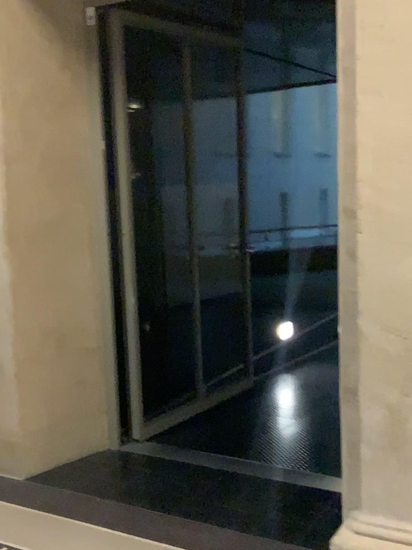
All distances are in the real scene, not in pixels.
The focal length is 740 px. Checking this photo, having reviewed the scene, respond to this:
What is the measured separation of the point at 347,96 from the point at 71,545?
218 cm

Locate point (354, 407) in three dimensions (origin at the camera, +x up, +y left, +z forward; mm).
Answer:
(-501, -560, 2830)

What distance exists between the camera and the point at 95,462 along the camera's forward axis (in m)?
4.10

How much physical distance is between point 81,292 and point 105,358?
44 cm

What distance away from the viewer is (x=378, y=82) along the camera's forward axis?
2.60 m

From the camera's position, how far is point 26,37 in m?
3.70

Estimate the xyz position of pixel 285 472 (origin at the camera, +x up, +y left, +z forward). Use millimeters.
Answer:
(-1025, -409, 3845)

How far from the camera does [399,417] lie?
8.86 feet

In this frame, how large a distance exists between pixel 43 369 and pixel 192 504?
1.06 meters

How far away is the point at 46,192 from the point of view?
3834mm

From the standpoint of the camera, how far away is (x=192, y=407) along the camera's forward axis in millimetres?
4865

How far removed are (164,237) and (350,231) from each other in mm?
1959

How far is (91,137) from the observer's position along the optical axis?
4.08 meters

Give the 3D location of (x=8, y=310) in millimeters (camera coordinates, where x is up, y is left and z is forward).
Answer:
(-186, 1035, 3807)

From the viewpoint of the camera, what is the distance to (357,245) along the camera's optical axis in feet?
8.94

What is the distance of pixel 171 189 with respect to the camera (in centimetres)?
462

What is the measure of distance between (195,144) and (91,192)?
100cm
